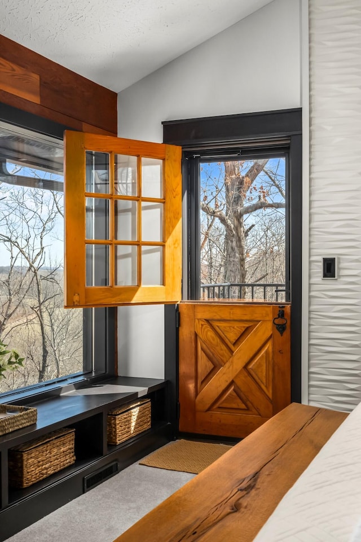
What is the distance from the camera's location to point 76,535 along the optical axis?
237 cm

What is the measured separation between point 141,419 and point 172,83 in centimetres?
238

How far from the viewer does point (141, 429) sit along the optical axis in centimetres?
345

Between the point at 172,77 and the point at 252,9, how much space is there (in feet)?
2.32

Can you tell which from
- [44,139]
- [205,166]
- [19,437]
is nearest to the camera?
[19,437]

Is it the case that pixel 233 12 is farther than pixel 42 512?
Yes

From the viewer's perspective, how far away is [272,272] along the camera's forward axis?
12.0ft

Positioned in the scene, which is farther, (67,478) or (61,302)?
(61,302)

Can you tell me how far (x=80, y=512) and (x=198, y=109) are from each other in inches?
106

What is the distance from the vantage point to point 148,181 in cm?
357

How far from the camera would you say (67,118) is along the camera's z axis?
3400mm

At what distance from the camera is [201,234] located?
384 cm

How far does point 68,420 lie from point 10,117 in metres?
1.69

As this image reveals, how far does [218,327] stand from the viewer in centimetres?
367

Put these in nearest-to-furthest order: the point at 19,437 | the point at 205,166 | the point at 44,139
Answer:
the point at 19,437 → the point at 44,139 → the point at 205,166

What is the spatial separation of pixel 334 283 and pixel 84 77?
219cm

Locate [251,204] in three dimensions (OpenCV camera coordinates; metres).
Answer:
(0.51, -0.48, 3.72)

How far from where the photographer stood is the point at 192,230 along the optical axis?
3.84m

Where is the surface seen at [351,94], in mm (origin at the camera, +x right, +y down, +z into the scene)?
(1108, -1148, 3365)

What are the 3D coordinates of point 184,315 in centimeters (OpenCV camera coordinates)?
(3, 32, 375)

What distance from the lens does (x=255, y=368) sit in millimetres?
3586

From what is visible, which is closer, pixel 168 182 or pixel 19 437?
pixel 19 437

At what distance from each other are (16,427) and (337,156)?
2532 mm
